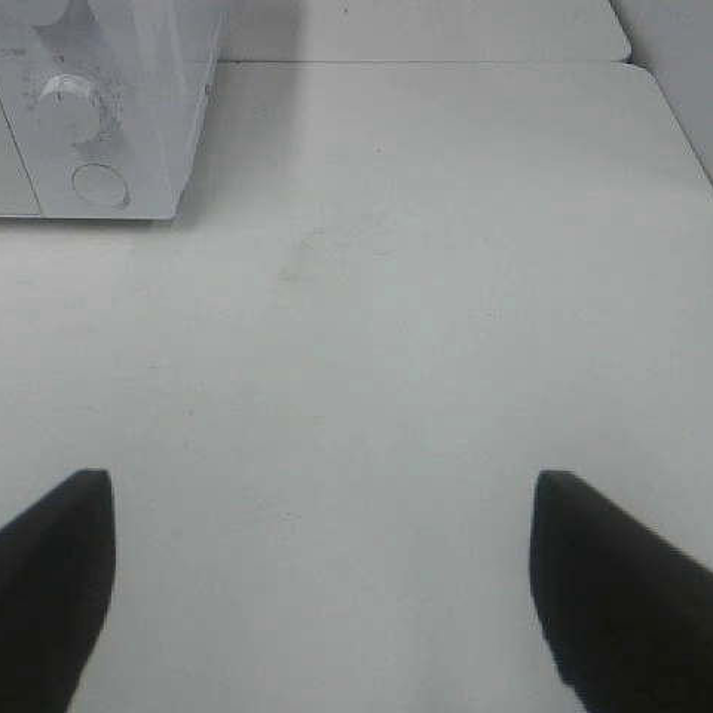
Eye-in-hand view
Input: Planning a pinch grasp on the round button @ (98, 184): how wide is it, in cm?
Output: 4
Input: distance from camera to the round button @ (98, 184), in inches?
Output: 20
